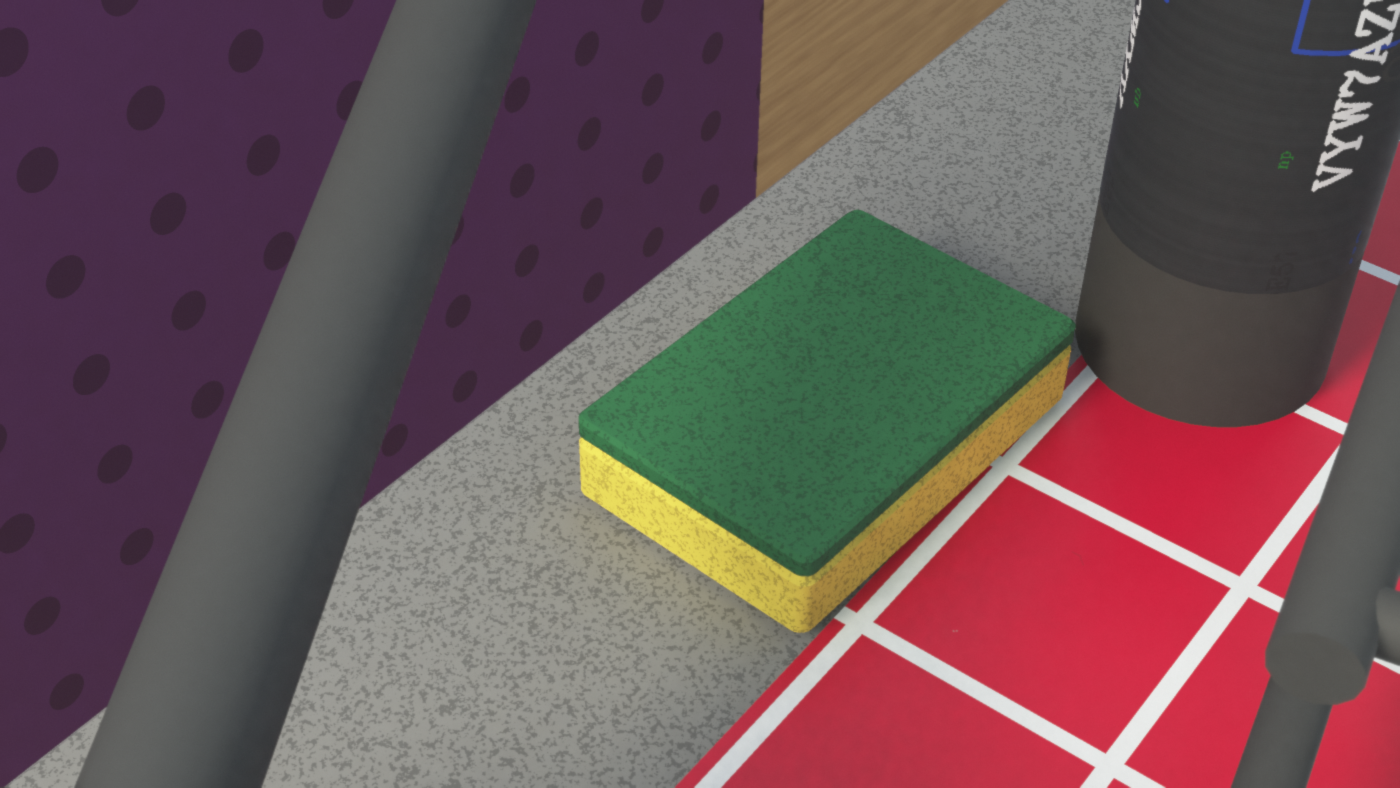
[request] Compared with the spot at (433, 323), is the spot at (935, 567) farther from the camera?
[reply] No
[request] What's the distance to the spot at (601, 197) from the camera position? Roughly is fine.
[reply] 99cm
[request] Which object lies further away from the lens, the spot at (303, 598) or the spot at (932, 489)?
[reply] The spot at (932, 489)
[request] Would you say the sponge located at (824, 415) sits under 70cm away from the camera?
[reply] Yes
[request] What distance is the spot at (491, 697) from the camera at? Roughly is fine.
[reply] 40cm
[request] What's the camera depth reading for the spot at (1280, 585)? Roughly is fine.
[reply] 42cm
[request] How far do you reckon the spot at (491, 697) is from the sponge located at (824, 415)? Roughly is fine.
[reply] 9cm
